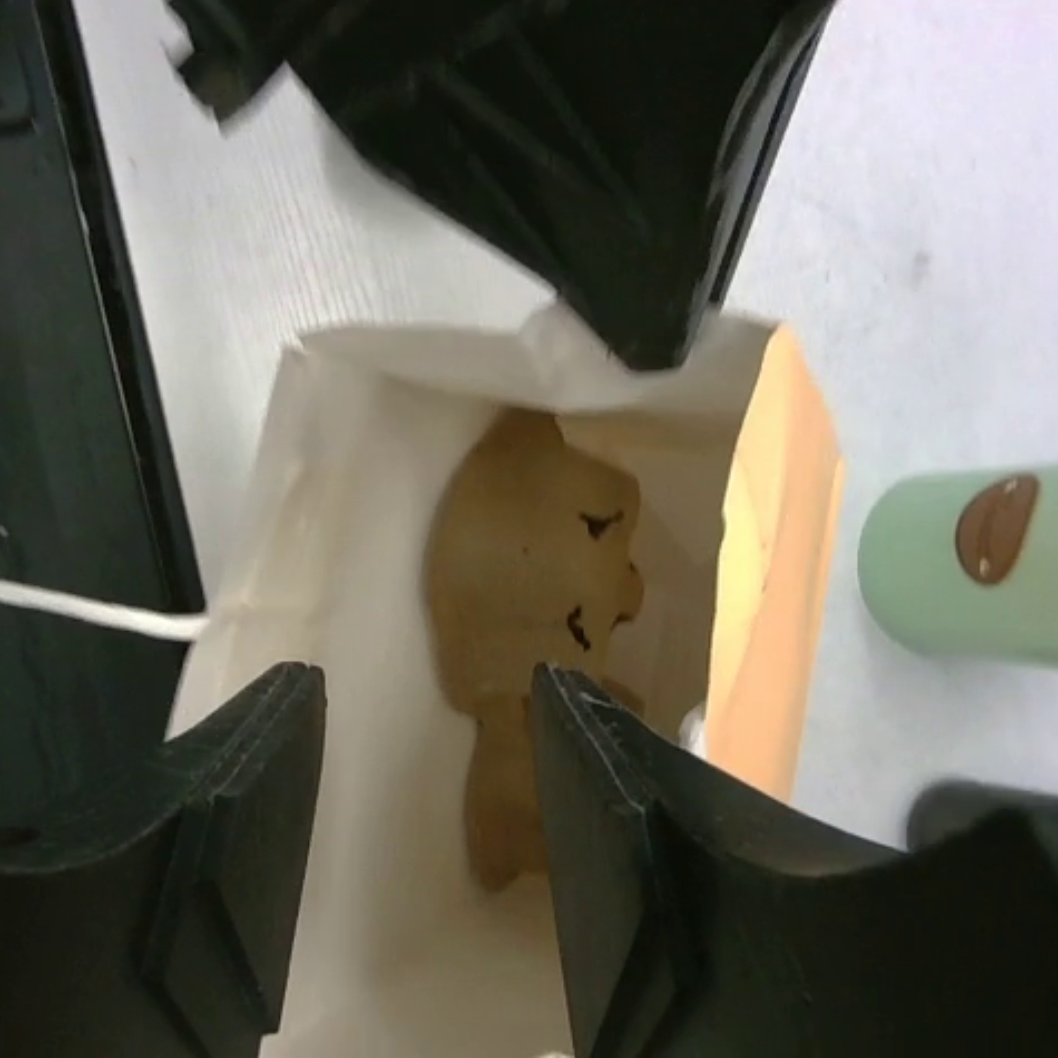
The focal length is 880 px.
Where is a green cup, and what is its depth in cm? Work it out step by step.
Position in the image: (1014, 566)
Edges: (1001, 471), (1001, 658)
Size in pixels = 658 − 471 = 187 px
Physical size ≈ 9.3 cm
Depth = focal length × physical size ÷ size in pixels = 880 × 9.3 ÷ 187 = 43.8 cm
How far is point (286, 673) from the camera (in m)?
0.13
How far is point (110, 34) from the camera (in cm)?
40.5
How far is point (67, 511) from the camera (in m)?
0.40
